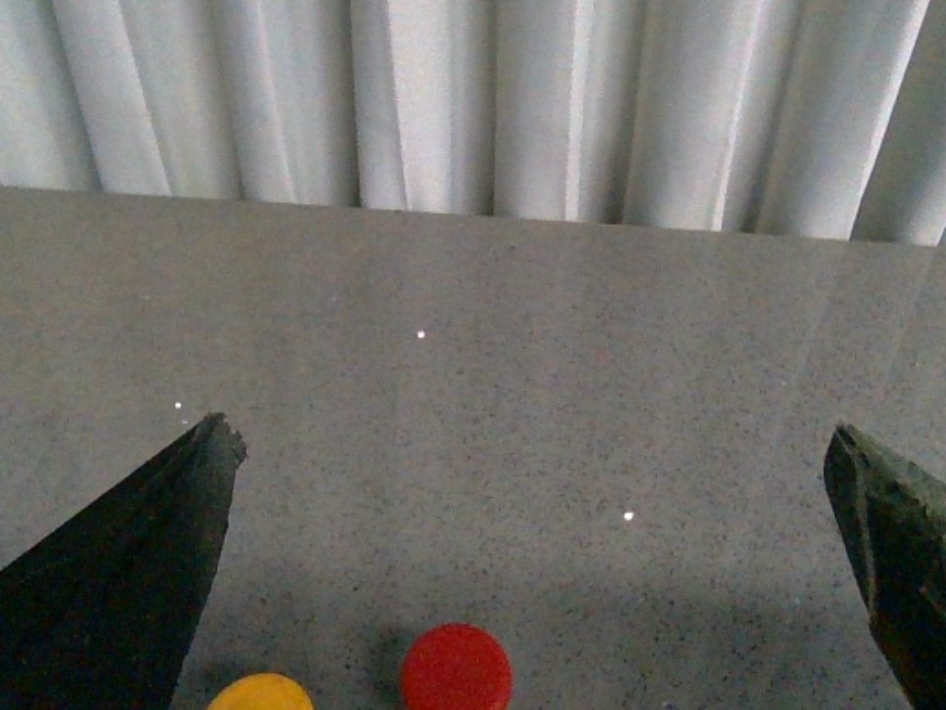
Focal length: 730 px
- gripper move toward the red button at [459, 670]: left: 8 millimetres, down: 164 millimetres, forward: 70 millimetres
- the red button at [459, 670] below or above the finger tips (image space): below
